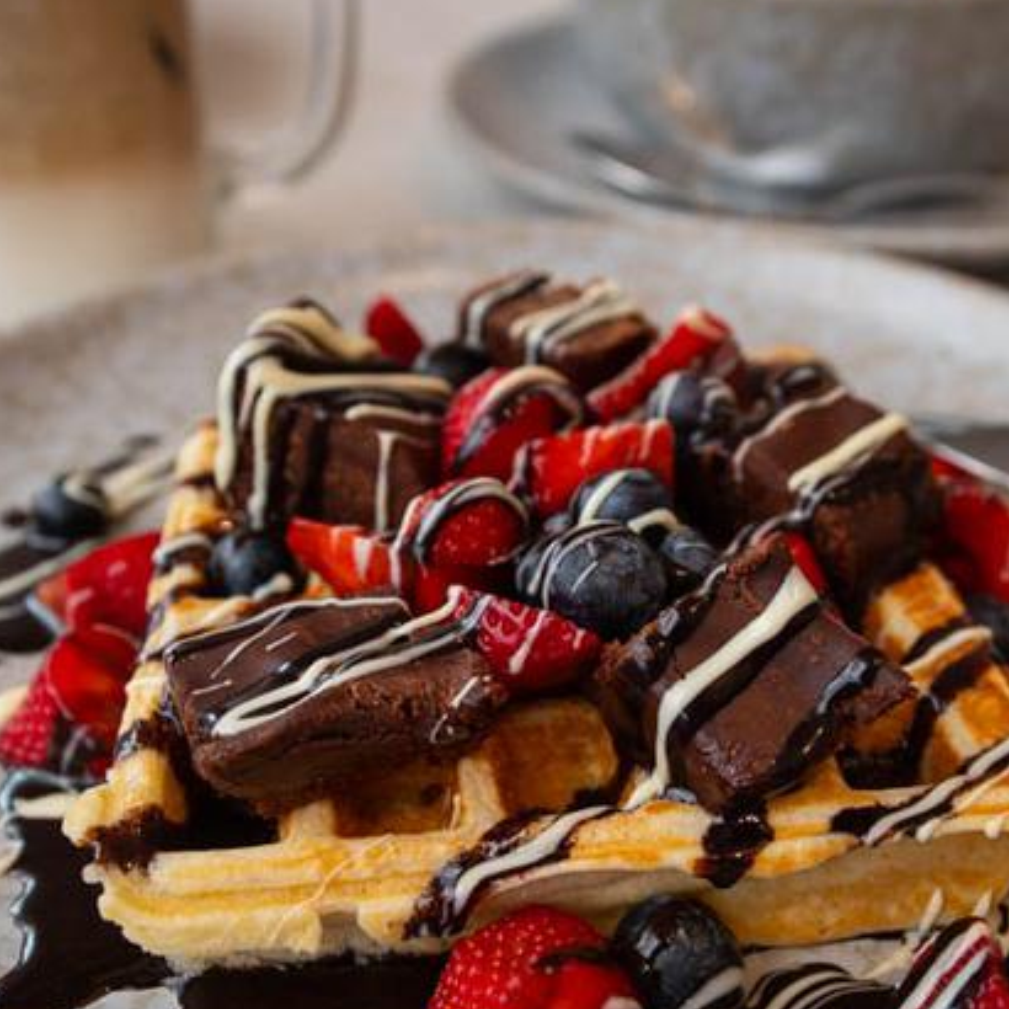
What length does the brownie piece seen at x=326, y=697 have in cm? 4.1
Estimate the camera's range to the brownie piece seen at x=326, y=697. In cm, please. 23.0
